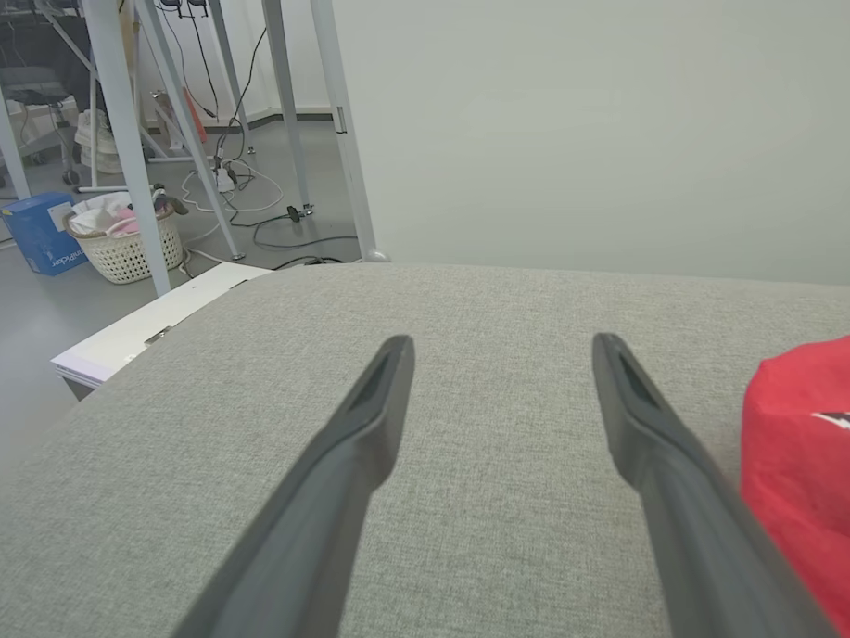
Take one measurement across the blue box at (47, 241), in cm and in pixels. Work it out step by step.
Actual size ≈ 21.9 cm
Edges: (33, 197), (58, 272)
Apparent size = √((58 - 33)² + (272 - 197)²) = 79 px
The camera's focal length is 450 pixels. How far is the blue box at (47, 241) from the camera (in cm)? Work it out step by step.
Distance = focal length · actual size / apparent size = 450 · 21.9 / 79 = 124.7 cm
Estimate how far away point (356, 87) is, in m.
0.581
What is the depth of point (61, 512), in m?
0.218
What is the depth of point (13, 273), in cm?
134.2
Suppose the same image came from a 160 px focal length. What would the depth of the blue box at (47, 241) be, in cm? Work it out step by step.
Distance = focal length · actual size / apparent size = 160 · 21.9 / 79 = 44.4 cm
